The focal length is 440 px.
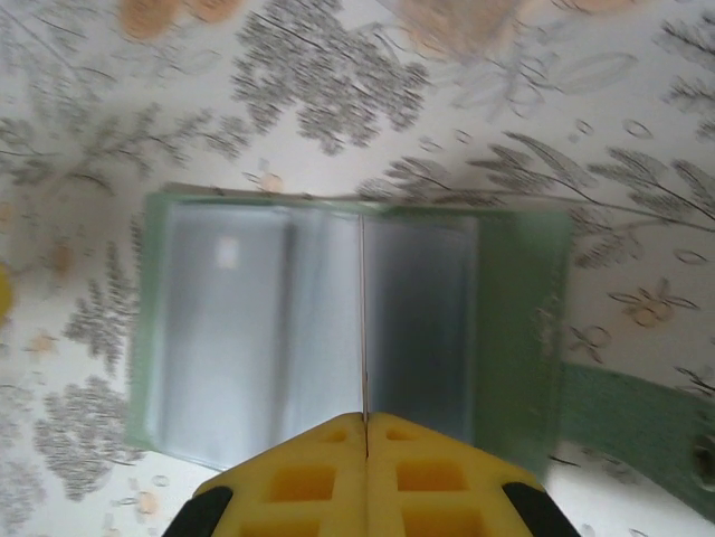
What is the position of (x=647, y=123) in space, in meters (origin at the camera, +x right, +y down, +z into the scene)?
(0.078, -0.039, 0.117)

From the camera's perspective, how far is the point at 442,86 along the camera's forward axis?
0.462 ft

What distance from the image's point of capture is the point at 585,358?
12.1cm

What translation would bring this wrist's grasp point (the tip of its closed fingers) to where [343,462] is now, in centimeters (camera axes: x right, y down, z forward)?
(-0.4, -0.4, -2.3)

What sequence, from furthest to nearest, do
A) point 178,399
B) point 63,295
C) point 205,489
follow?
1. point 63,295
2. point 178,399
3. point 205,489

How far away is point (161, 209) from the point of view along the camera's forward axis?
0.186 metres

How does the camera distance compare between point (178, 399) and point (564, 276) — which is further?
point (178, 399)

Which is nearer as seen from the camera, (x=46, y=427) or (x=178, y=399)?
(x=178, y=399)

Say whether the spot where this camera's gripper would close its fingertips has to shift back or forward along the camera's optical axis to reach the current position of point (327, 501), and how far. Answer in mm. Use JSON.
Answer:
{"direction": "back", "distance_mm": 33}

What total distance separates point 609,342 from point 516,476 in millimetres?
71

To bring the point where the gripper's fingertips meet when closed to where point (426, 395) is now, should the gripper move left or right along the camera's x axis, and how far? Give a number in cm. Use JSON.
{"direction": "right", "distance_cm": 1.9}

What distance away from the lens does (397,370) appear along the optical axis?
0.142m

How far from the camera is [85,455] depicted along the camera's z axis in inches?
7.83

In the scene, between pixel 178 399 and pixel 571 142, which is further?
pixel 178 399

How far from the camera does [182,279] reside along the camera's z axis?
18.0 centimetres

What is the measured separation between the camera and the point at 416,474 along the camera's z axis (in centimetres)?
7.1

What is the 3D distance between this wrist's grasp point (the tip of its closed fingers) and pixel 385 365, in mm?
50

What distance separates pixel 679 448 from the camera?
108 mm

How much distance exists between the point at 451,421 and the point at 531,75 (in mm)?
107

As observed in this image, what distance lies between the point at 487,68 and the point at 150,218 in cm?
14.8

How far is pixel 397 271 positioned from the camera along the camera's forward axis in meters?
0.144

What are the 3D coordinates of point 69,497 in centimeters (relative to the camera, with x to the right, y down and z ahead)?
(-13.6, 10.7, 20.2)

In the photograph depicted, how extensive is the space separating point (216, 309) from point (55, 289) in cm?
10.3

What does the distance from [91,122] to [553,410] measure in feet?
0.763

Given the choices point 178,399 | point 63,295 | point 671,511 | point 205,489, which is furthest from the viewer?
point 63,295

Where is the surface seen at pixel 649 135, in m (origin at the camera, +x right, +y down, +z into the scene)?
(0.078, -0.036, 0.117)

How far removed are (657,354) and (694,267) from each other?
0.024m
